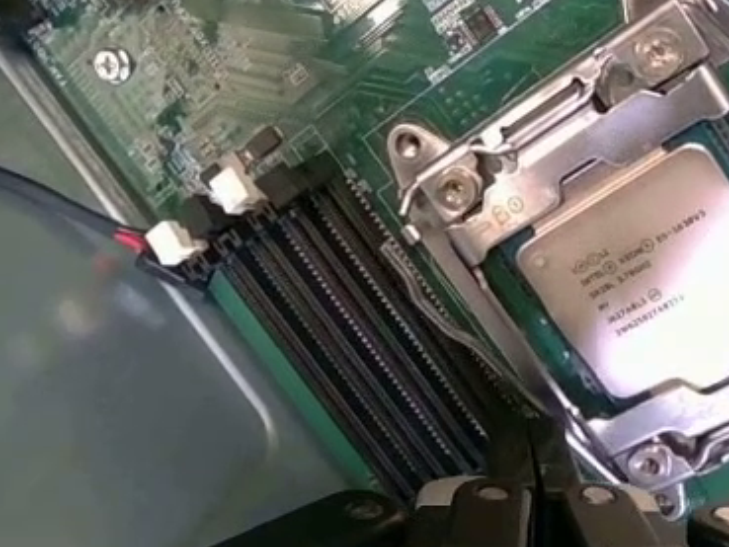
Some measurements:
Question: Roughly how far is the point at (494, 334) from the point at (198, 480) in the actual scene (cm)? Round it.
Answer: Best guess: 7 cm.

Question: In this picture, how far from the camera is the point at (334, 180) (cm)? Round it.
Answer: Estimated at 16 cm.

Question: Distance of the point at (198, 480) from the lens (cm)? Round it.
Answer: The depth is 17 cm.

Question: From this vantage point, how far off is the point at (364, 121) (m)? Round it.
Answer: 0.16 m from the camera.

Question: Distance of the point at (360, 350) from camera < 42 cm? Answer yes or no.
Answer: yes

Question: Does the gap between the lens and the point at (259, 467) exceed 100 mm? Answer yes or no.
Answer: yes

